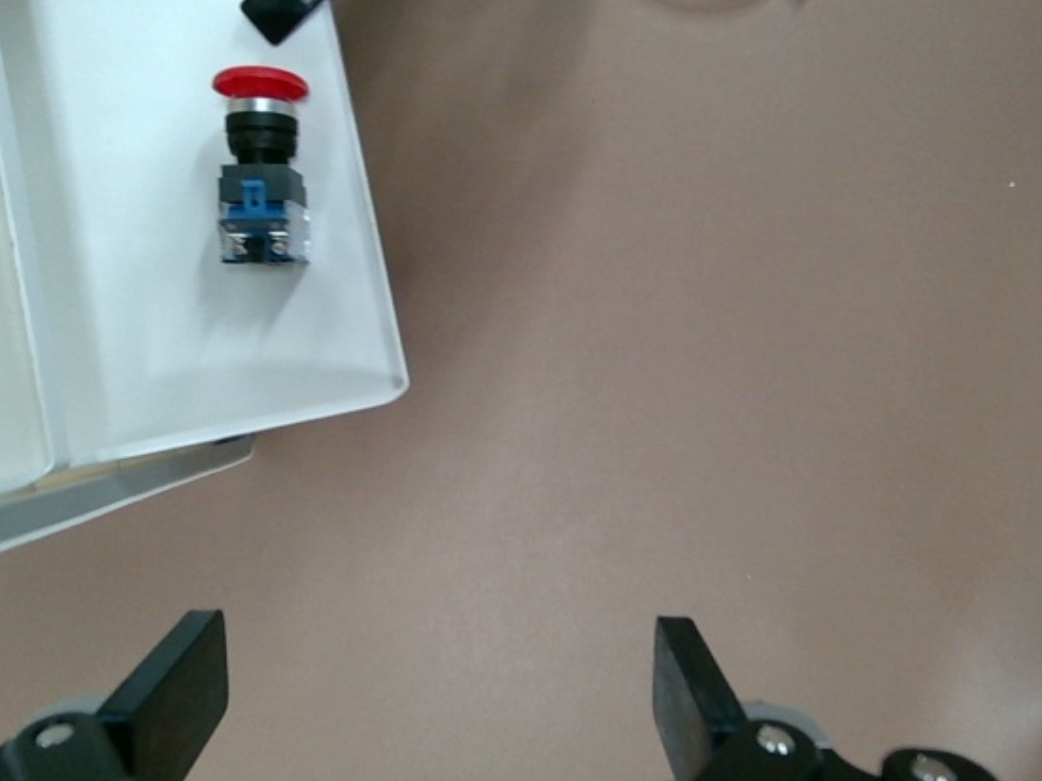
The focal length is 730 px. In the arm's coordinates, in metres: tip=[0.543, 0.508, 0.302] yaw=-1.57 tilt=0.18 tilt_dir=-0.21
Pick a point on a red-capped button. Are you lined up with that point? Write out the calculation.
Red-capped button: at (236, 82)
Spot straight below the gripper: (457, 490)
Gap right in the image ≈ -0.086 m
Gap up in the image ≈ 0.186 m
Image right, in the arm's axes = (cos(yaw), sin(yaw)) = (cos(-1.57), sin(-1.57)) = (0.001, -1.000)
Image up, in the arm's axes = (-sin(yaw), cos(yaw)) = (1.000, 0.001)
Move = gap right × image right + gap up × image up = -0.086 × (0.001, -1.000) + 0.186 × (1.000, 0.001) = (0.186, 0.086) m
Goal = tip + move = (0.543, 0.508) + (0.186, 0.086) = (0.729, 0.594) m
Distance to move = √(0.186² + 0.086²) = 0.205 m
Lined up (within 0.02 m)? 0.205 ≥ 0.02, so no
